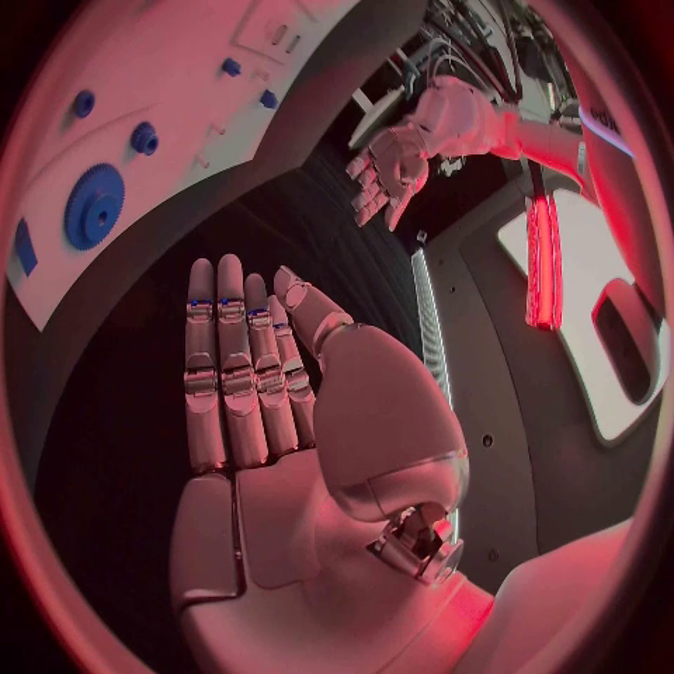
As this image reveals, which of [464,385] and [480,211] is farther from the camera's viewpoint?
[480,211]

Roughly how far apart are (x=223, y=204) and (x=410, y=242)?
264.9 cm

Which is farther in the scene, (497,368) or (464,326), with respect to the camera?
(464,326)

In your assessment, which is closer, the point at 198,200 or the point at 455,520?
the point at 198,200

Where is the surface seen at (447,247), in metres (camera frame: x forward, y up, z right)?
(2.112, 0.940, 1.517)

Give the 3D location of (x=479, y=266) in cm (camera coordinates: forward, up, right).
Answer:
(161.1, 61.0, 158.6)

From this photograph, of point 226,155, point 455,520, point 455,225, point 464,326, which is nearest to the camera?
point 226,155

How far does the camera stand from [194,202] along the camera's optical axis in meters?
0.23

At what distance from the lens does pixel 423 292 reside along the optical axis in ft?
6.67

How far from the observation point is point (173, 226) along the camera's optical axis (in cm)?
21.1

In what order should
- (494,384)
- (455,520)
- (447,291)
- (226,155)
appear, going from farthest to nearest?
(447,291)
(494,384)
(455,520)
(226,155)

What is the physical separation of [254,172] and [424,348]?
1.70m

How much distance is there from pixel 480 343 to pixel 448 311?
472 mm

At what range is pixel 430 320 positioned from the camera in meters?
1.76

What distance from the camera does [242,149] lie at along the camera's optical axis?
238 millimetres

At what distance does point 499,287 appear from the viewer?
1.34 m

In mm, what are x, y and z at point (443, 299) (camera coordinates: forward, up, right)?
(1785, 315, 1177)

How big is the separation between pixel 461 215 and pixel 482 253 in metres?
0.91

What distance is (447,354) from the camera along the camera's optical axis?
1.45 metres

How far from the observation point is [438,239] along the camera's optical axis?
2317 millimetres

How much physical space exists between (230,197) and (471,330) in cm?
179.2

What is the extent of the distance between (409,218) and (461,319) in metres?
1.42

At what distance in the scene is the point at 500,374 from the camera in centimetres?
105.1
